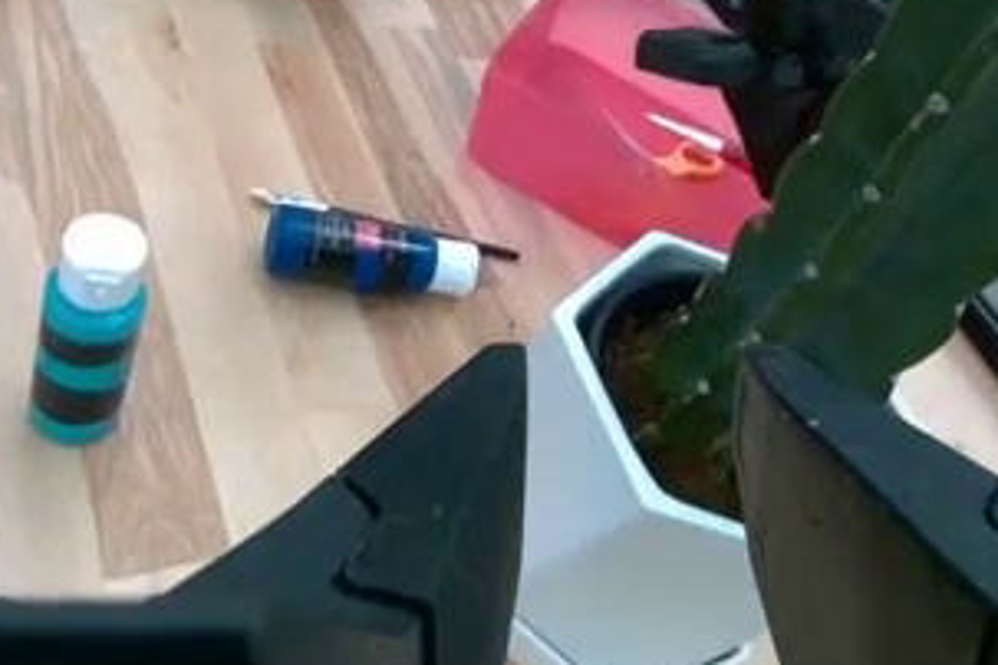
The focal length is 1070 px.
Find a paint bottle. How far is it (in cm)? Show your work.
Location: (97, 278)
Edge pixels: (40, 322), (135, 335)
Size in the image = sqrt((135 - 40)^2 + (335 - 322)^2) = 96 px
Actual size ≈ 3.2 cm
Depth = focal length * actual size / size in the image = 1070 * 3.2 / 96 = 35.7 cm
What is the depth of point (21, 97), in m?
0.523
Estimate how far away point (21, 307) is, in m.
0.441
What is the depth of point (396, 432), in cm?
8.3
